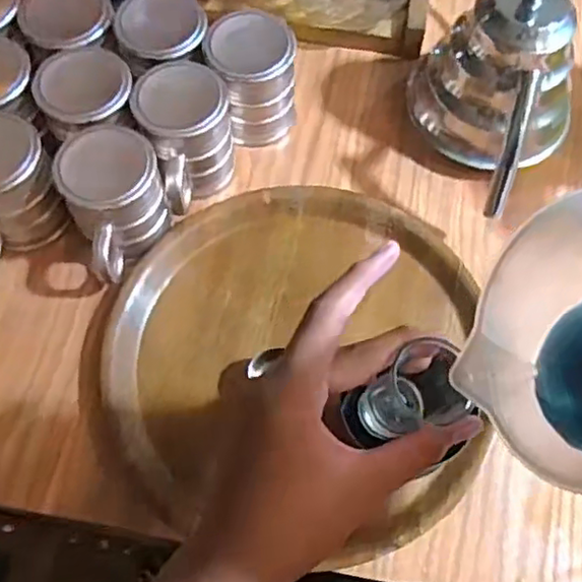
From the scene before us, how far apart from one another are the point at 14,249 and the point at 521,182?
435 millimetres

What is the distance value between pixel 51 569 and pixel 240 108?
2.260 ft

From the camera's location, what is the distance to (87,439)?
48.1 cm

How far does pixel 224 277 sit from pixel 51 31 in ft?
0.776

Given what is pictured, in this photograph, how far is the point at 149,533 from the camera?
17.96 inches

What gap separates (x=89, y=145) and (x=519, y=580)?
1.411 feet

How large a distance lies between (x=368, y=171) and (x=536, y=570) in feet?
1.133

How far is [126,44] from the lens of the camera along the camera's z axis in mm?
529

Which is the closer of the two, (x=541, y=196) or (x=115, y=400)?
(x=115, y=400)

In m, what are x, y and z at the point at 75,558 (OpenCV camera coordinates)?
(-0.300, 0.372, 0.919)

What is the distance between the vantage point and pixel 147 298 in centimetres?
51.2

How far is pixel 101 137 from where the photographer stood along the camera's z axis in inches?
19.12

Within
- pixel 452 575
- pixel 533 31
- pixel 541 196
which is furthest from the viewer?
pixel 541 196

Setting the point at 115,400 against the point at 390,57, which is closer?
the point at 115,400

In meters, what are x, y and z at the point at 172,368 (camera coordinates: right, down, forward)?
(-0.090, 0.059, 0.501)

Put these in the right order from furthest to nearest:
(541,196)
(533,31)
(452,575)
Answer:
(541,196)
(533,31)
(452,575)

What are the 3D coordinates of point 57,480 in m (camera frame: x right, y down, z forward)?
(-0.166, 0.135, 0.472)

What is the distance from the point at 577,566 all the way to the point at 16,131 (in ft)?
1.661

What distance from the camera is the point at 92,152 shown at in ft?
1.574

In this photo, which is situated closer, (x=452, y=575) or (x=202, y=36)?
(x=452, y=575)

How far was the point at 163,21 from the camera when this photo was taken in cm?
54.0

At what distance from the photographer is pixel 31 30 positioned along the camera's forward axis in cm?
53.0

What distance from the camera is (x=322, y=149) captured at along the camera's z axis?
1.942 feet
